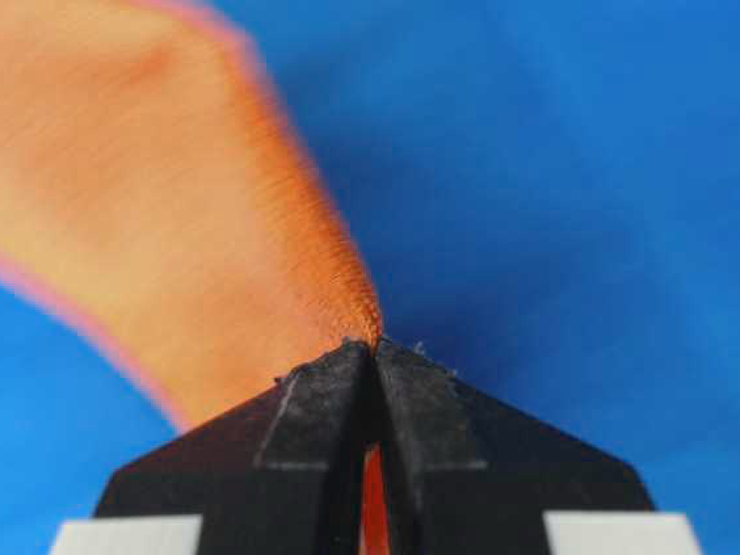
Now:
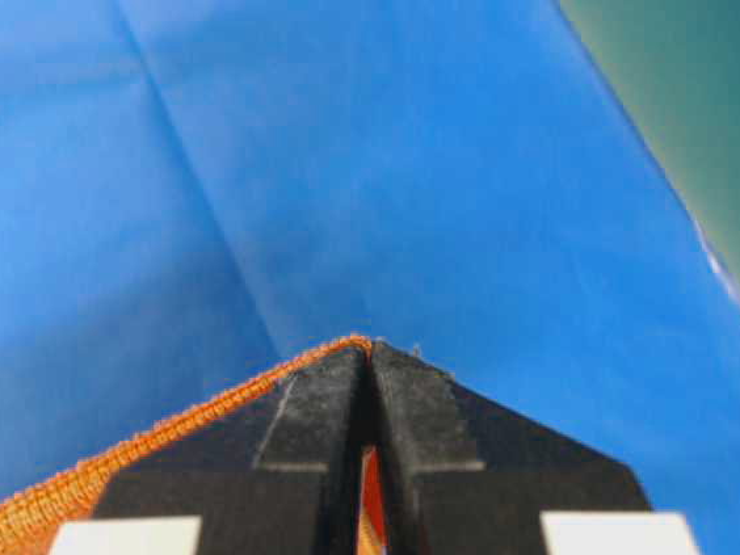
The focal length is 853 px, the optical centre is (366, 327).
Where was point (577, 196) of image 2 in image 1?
out of view
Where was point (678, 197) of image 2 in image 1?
out of view
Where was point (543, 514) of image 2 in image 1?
on the gripper
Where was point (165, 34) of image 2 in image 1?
out of view
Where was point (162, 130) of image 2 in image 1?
out of view
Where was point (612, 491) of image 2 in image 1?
on the gripper
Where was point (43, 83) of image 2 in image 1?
out of view
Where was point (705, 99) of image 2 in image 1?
out of view
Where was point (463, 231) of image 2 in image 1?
out of view
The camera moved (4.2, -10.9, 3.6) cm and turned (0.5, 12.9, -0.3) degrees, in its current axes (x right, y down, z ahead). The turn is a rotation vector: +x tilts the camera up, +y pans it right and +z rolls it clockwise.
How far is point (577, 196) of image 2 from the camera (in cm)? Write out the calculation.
In image 1: out of view, so can't triangulate
Estimated depth ~ 34.7 cm
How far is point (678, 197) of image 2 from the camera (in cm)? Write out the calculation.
In image 1: out of view, so can't triangulate
Estimated depth ~ 34.9 cm
